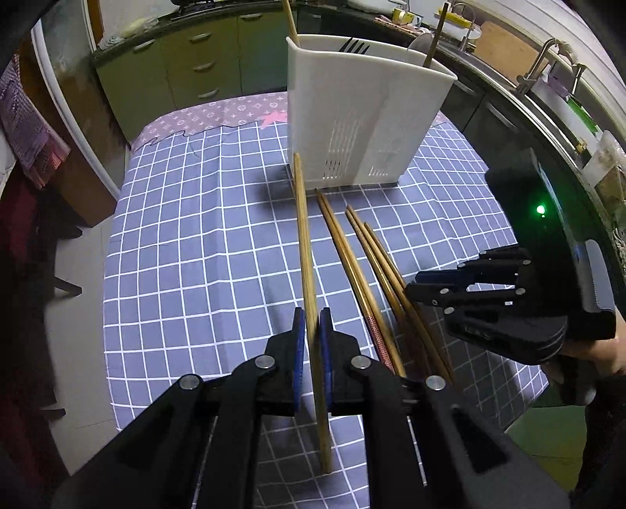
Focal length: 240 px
- distance from camera to the surface at (380, 240): 245 mm
- depth order the surface at (144, 175) vs the surface at (349, 152) - farther: the surface at (144, 175)
- depth margin the surface at (484, 352) over the surface at (512, 315): 98 mm
- Euclidean the surface at (467, 145)–the surface at (512, 315): 399 mm
- the surface at (467, 145) vs the surface at (147, 193) farther: the surface at (467, 145)
- true distance the surface at (484, 352) to the surface at (144, 175): 476 mm
